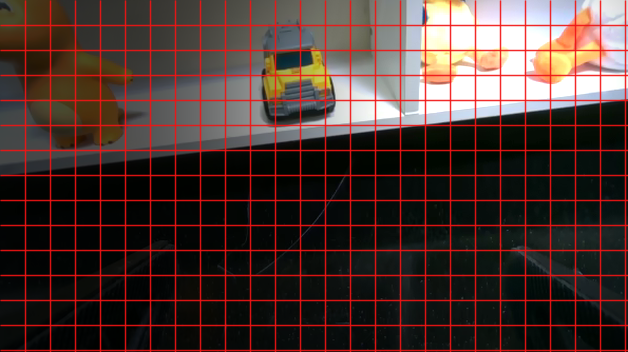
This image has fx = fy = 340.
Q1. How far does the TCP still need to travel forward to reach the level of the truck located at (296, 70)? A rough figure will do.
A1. 221 millimeters

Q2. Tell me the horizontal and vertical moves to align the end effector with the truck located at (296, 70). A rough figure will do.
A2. 35 millimeters left, 16 millimeters up

